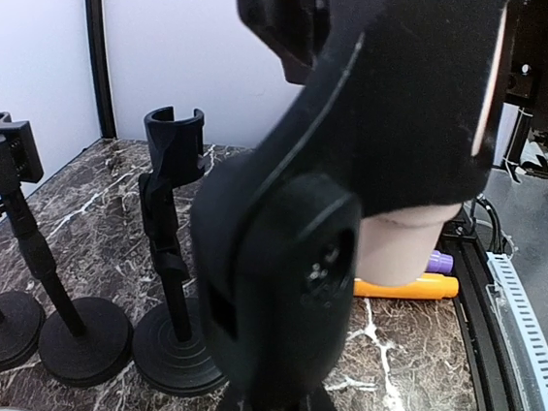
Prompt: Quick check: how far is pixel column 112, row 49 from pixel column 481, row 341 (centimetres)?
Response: About 89.9 centimetres

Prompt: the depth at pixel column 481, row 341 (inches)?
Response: About 12.1 inches

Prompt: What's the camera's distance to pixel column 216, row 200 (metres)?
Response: About 0.047 metres

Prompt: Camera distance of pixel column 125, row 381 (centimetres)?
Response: About 26.4 centimetres

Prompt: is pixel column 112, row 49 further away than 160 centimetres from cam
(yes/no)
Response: No

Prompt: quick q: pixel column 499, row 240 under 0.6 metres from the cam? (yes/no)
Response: Yes

